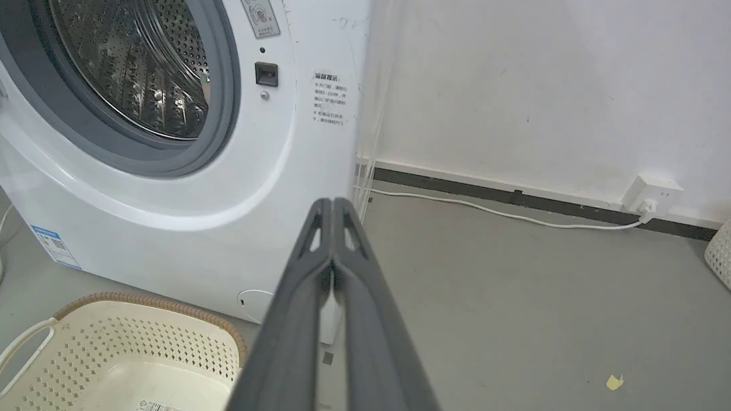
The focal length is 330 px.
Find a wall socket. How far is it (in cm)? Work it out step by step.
Position in the image: (655, 189)
Opposite edges: (628, 190), (676, 202)
Apparent size = sqrt((676 - 628)^2 + (202 - 190)^2) = 49 px
Physical size: about 11.0 cm
Distance = focal length * physical size / apparent size = 330 * 11.0 / 49 = 74.1 cm
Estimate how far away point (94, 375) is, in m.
0.52
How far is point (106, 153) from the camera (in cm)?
45.5
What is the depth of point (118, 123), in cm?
51.1
